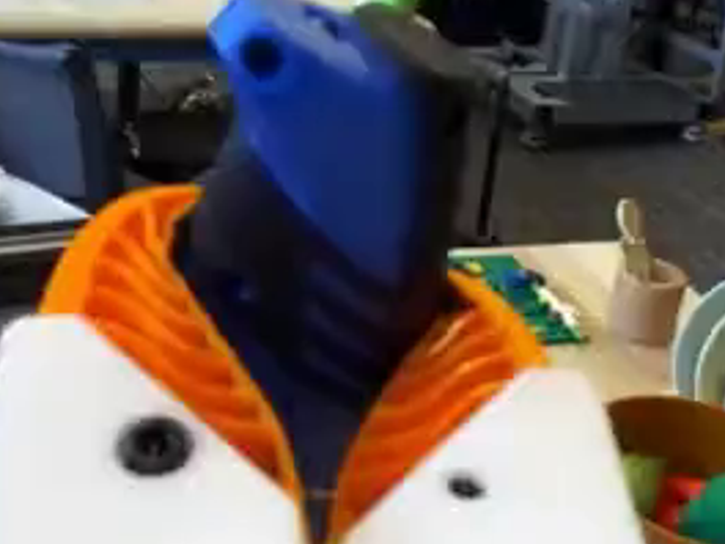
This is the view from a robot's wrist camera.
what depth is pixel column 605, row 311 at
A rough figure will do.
Depth: 94 centimeters.
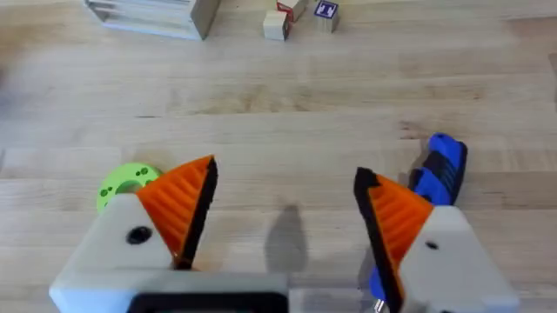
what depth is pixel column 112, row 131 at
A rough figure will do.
Depth: 46 centimeters.
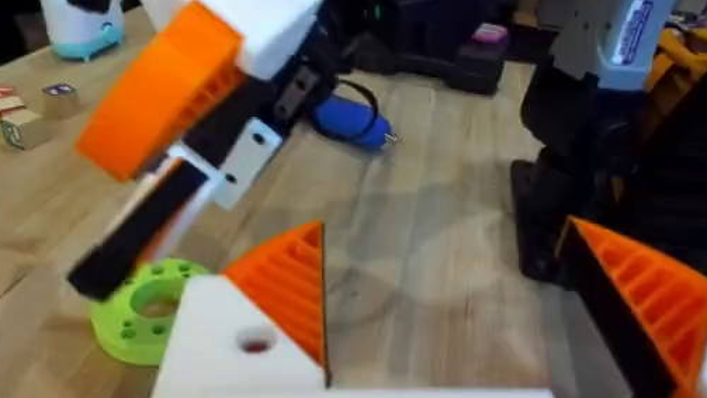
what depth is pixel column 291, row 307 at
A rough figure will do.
Depth: 12 centimeters.
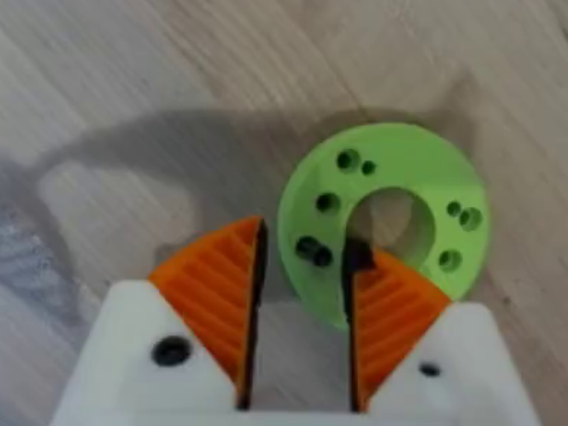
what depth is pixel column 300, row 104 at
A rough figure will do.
Depth: 22 centimeters.
